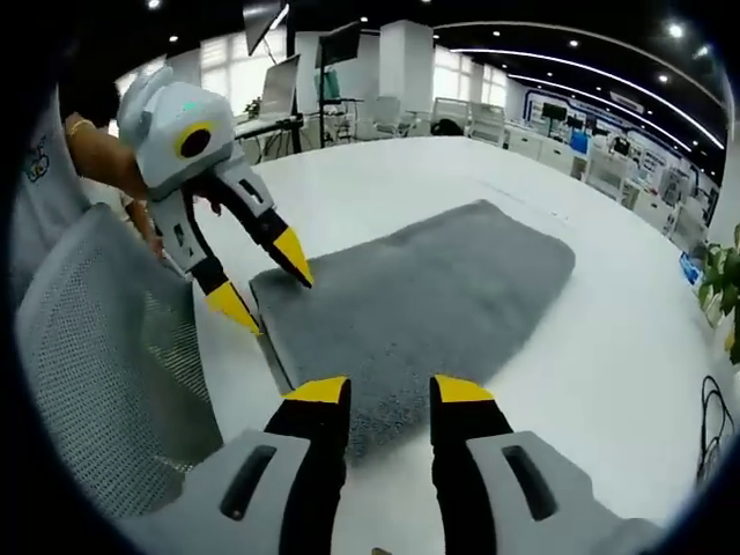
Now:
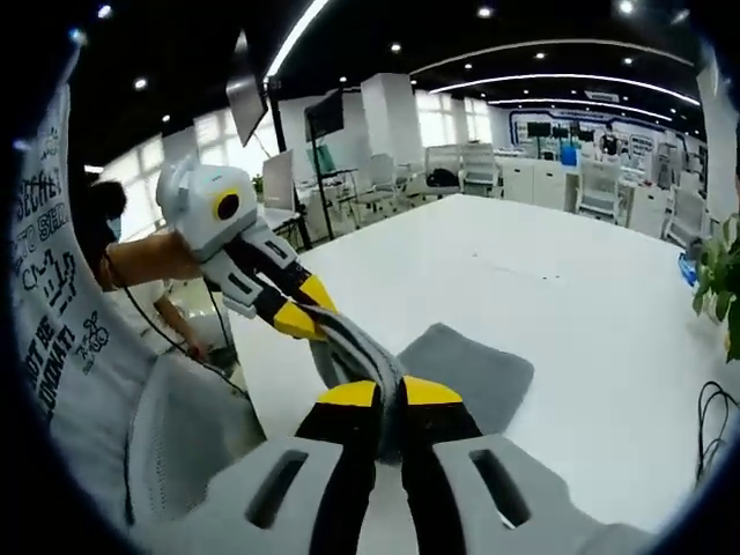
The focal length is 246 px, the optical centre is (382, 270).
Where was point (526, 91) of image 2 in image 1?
[550, 74]
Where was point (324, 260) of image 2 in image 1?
[313, 162]
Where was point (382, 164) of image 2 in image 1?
[387, 106]
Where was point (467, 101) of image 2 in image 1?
[487, 68]
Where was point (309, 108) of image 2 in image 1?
[324, 36]
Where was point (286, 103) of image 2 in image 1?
[302, 34]
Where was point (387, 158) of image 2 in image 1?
[394, 102]
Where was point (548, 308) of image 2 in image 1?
[561, 241]
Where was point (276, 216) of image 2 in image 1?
[269, 119]
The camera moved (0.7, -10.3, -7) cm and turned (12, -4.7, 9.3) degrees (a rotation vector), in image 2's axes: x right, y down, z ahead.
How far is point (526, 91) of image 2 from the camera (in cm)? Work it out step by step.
In image 1: (550, 74)
Lens distortion: too large to triangulate
Depth ≈ 421.3 cm
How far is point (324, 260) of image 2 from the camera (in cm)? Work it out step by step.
In image 1: (313, 162)
Lens distortion: too large to triangulate
Depth ≈ 75.3 cm
